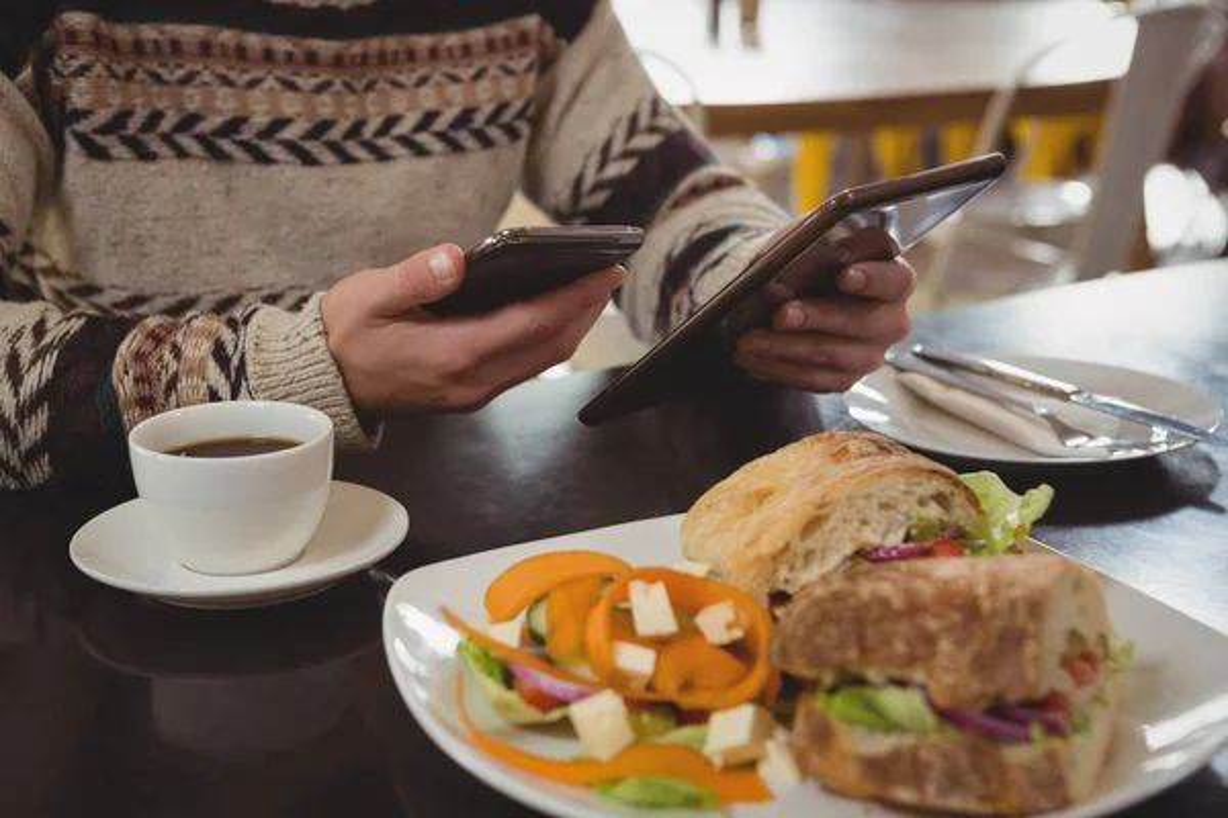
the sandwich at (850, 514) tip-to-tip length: 13.5 centimetres.
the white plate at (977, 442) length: 18.0 centimetres.
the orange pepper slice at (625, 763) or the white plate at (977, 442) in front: The orange pepper slice.
